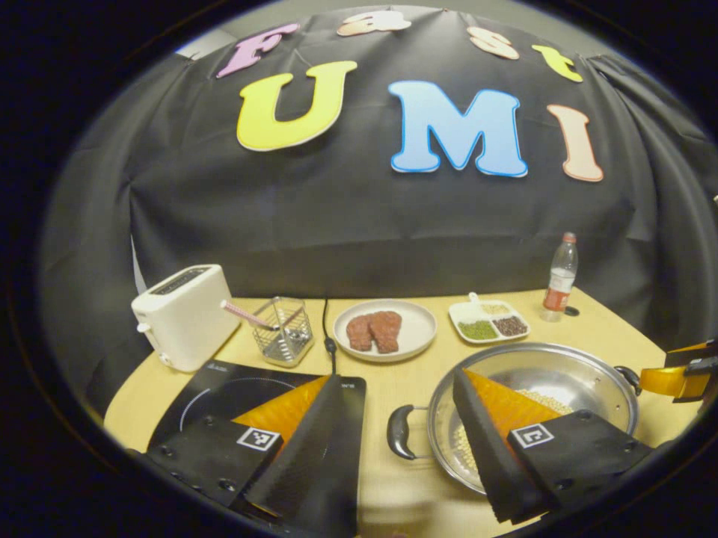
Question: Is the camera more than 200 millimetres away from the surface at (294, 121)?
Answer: Yes.

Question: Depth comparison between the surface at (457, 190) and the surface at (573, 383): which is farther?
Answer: The surface at (457, 190), by depth.

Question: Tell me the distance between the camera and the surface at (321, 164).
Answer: 539 millimetres from the camera.

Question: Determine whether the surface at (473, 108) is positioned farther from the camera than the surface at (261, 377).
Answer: Yes.

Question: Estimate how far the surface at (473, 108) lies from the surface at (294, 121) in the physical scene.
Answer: Estimated: 468 millimetres.

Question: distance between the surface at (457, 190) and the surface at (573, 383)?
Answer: 530 millimetres

